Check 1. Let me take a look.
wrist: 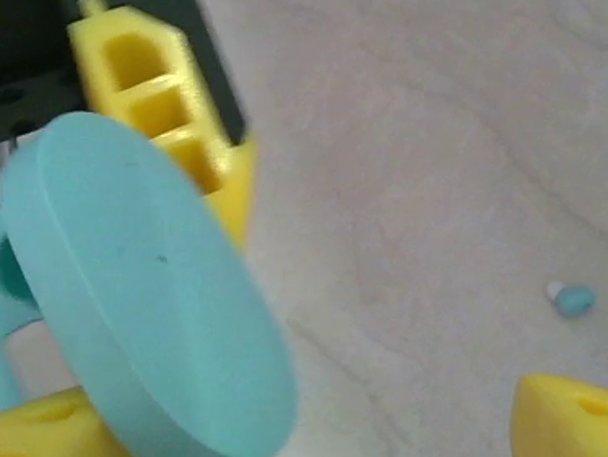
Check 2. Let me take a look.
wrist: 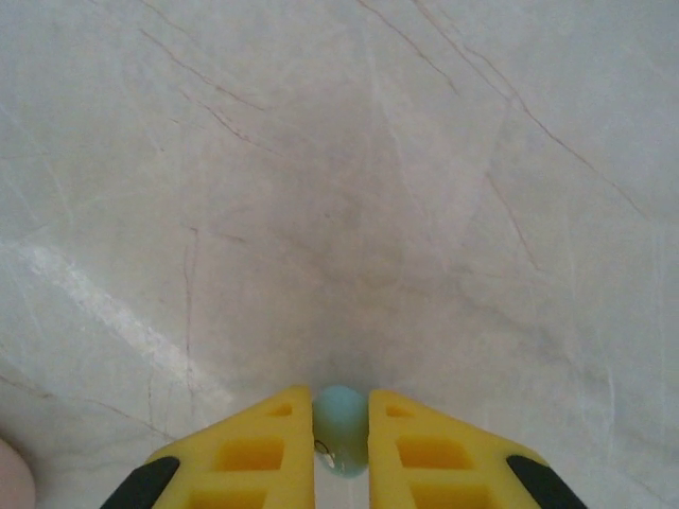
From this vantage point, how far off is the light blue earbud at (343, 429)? Roughly 0.087 metres.
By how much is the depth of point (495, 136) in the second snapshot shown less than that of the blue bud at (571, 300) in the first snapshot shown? 0.294 metres.
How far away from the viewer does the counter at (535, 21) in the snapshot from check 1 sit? Roughly 0.483 metres.
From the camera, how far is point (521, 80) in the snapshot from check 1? Roughly 0.464 metres.
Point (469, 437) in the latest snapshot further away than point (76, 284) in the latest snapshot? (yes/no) No.
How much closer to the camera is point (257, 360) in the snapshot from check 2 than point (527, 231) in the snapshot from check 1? 0.315 metres.
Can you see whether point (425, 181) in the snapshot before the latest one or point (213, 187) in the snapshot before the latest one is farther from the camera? Point (425, 181) in the snapshot before the latest one.
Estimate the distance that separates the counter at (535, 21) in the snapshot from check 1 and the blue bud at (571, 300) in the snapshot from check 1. Roughly 0.227 metres.
